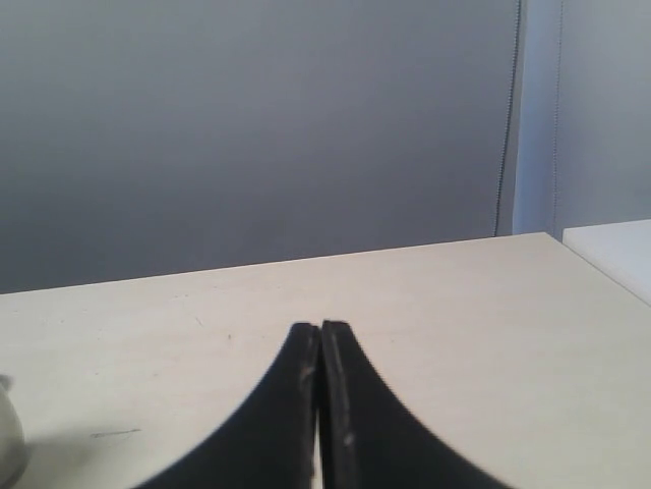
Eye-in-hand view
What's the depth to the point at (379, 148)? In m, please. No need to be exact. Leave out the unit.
0.95

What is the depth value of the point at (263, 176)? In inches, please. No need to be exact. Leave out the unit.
37

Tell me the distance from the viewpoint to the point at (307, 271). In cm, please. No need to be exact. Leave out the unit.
68

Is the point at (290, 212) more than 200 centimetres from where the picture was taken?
no

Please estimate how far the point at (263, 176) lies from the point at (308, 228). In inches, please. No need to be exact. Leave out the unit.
5

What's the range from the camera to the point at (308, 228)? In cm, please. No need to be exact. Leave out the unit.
98

